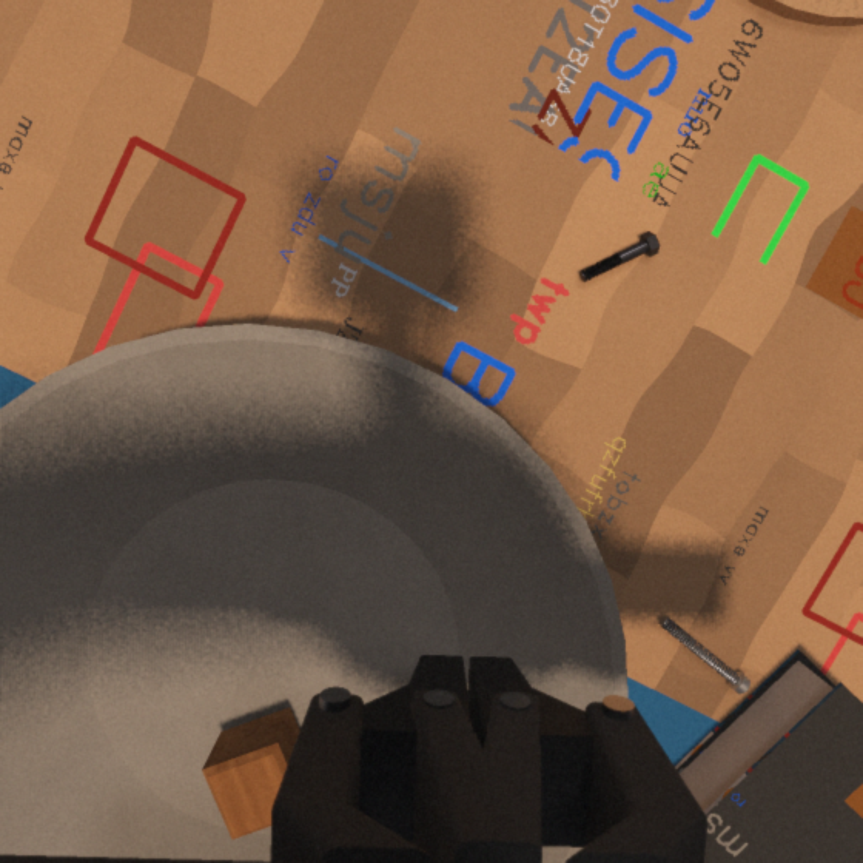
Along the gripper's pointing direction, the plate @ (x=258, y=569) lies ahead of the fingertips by 1.5 inches.
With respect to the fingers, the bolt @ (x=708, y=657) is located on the right.
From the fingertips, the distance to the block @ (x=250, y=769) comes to 2.1 inches.
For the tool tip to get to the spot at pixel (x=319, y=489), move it 1.2 inches left, 1.2 inches up and 1.5 inches forward.
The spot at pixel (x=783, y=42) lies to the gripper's right.
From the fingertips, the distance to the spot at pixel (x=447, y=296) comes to 3.4 inches.
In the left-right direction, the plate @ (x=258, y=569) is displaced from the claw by 1.8 inches left.
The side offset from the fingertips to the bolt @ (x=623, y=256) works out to 1.5 inches right.
